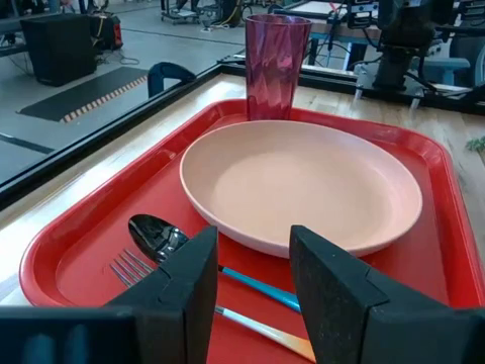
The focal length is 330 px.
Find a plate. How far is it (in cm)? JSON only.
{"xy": [277, 175], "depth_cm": 39.6}
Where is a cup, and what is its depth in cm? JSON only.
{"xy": [277, 31], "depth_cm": 40.3}
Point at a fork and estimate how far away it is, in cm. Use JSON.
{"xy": [137, 269], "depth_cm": 27.6}
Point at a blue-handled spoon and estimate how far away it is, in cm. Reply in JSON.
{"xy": [160, 238], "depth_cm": 27.8}
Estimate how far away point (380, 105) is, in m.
0.631
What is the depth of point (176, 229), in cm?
28.6
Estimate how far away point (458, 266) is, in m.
0.278
